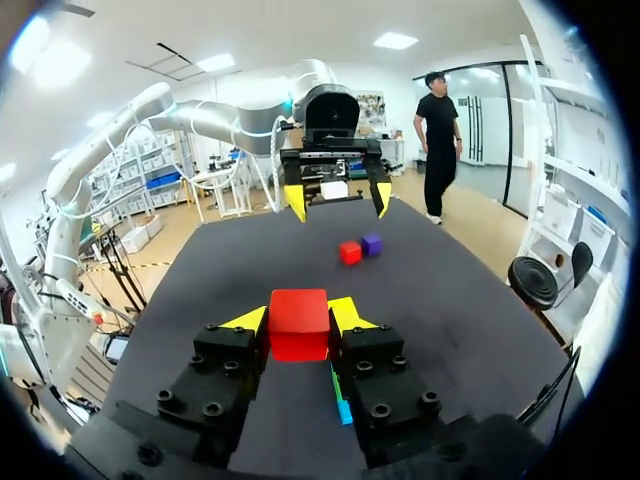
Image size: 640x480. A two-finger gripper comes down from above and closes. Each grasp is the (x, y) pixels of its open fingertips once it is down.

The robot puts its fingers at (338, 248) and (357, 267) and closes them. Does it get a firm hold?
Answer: Yes

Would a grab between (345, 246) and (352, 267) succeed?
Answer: Yes

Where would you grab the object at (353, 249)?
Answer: [[337, 260], [361, 252]]

